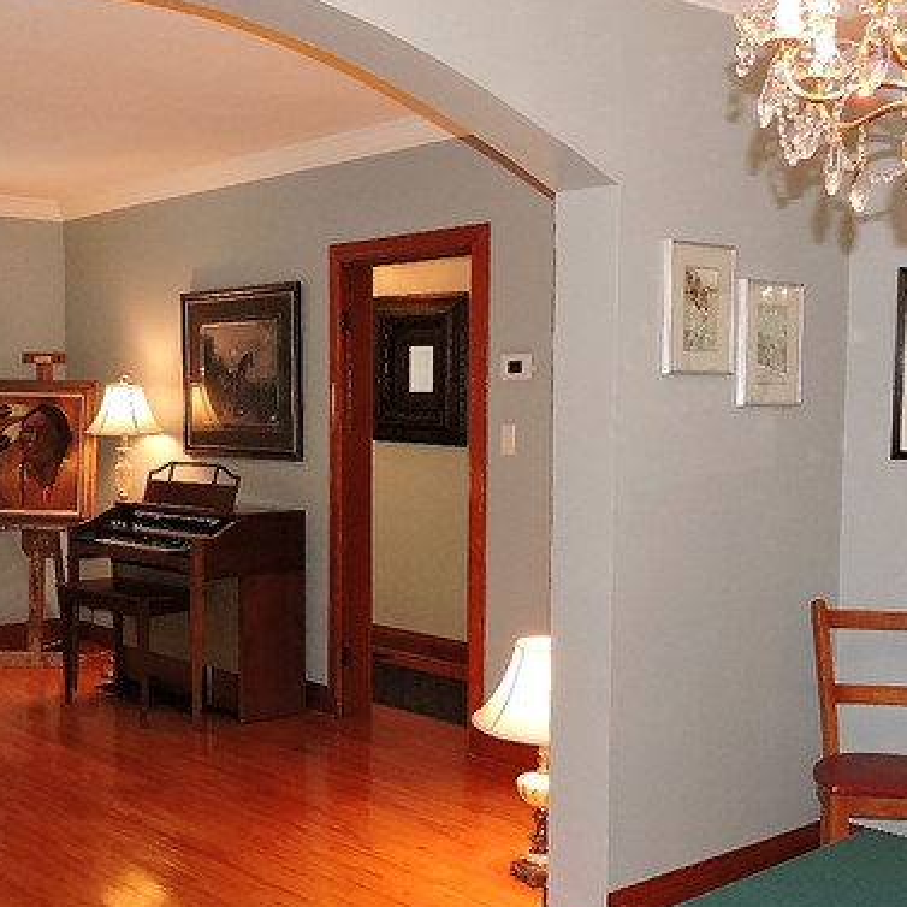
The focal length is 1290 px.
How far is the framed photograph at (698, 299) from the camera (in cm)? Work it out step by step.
Edges: (701, 243), (697, 375)
True size: about 35.4 cm
Apparent size = sqrt((701 - 697)^2 + (375 - 243)^2) = 132 px
Distance from the camera = focal length * true size / apparent size = 1290 * 35.4 / 132 = 346.0 cm
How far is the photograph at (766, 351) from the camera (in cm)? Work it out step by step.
Edges: (771, 282), (768, 406)
True size: about 35.1 cm
Apparent size = sqrt((771 - 768)^2 + (406 - 282)^2) = 124 px
Distance from the camera = focal length * true size / apparent size = 1290 * 35.1 / 124 = 365.2 cm
